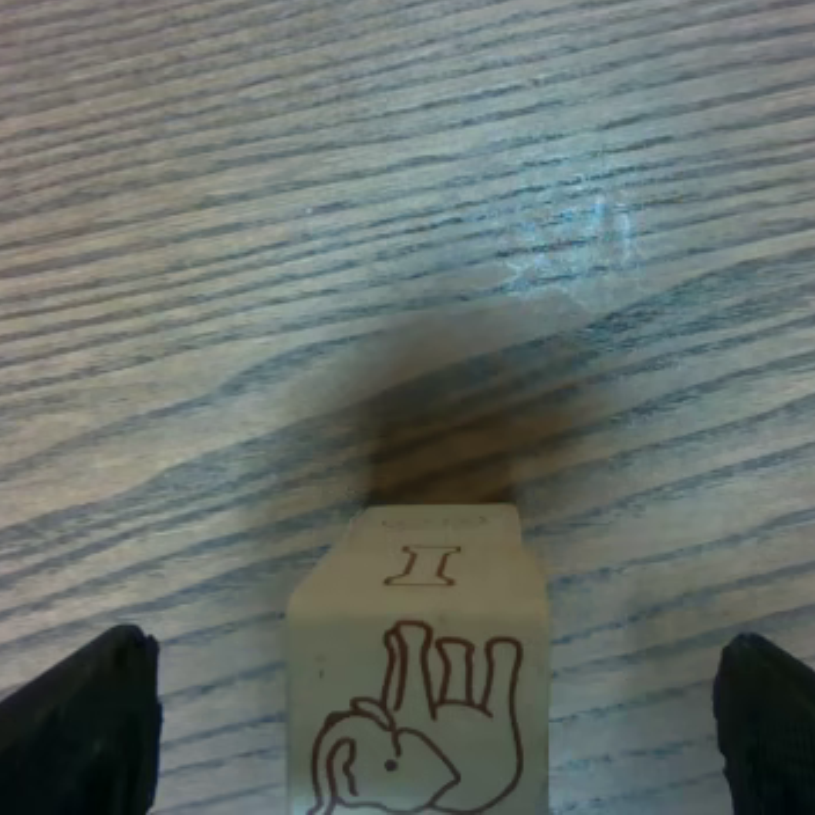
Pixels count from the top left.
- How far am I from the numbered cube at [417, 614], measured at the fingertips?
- 1.4cm
